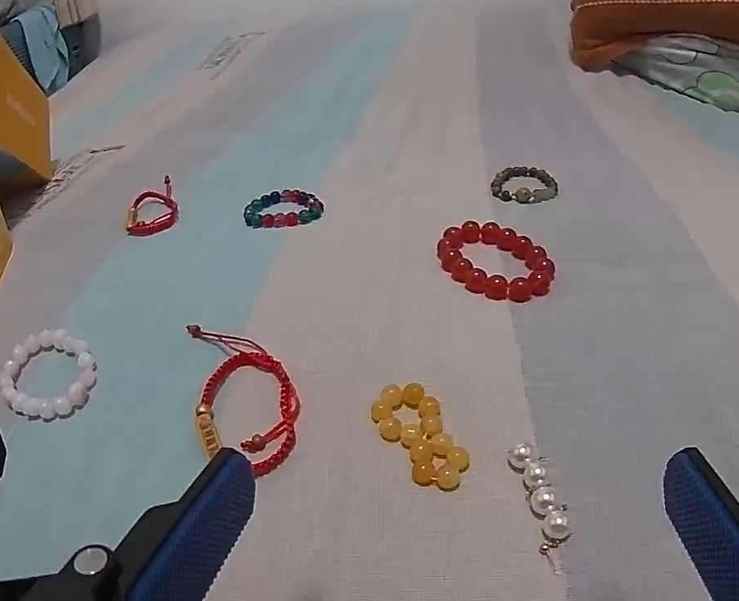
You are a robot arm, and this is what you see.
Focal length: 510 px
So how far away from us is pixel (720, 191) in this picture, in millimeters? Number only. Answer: 383
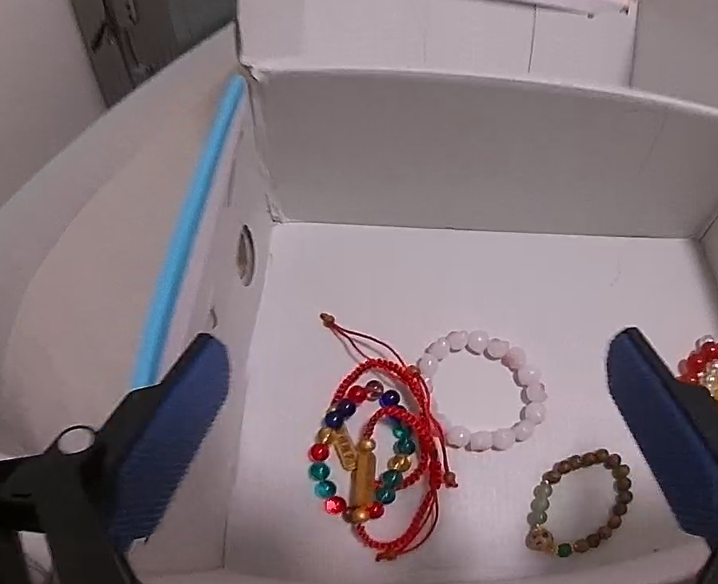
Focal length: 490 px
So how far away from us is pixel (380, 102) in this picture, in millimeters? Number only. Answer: 245
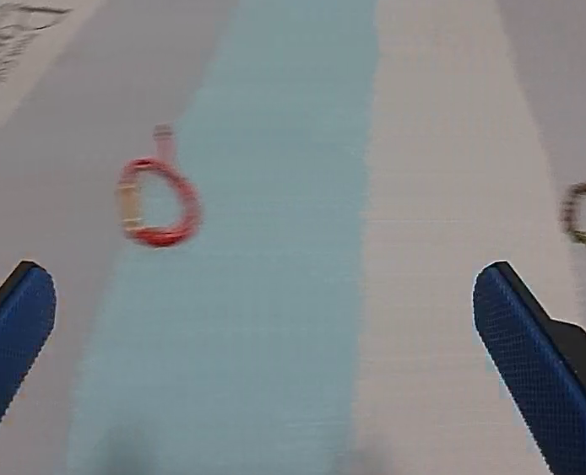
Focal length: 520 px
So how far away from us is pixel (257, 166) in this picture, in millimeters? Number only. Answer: 372
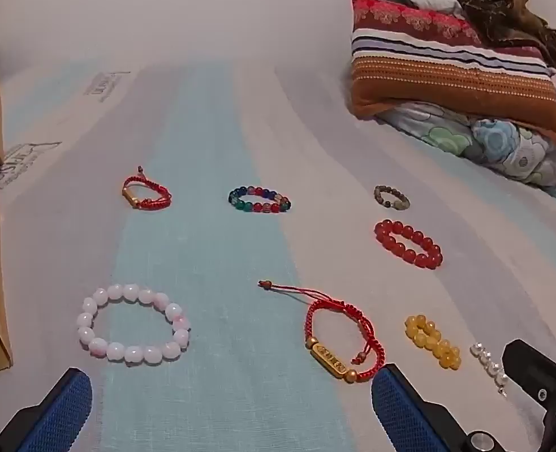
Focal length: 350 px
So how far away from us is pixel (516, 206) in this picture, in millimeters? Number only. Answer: 616
